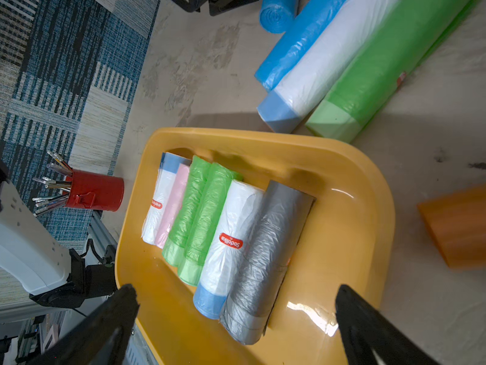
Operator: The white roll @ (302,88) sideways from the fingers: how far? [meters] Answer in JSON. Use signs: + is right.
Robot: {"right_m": 0.068}
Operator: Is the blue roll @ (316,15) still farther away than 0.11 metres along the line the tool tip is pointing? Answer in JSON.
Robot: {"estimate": true}
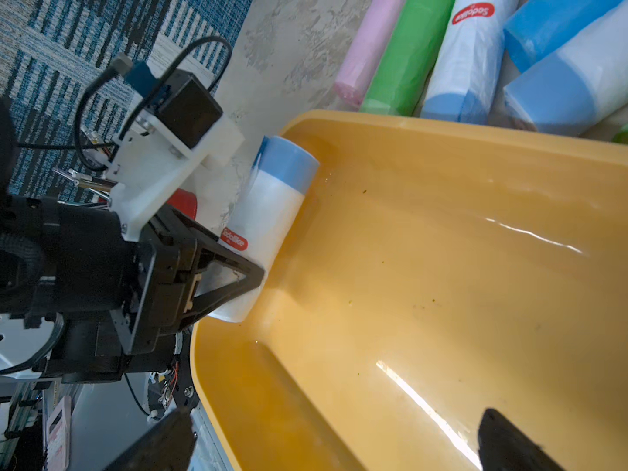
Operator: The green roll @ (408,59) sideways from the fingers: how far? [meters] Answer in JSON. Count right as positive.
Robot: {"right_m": 0.059}
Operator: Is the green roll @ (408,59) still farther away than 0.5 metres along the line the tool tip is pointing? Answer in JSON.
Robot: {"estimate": false}
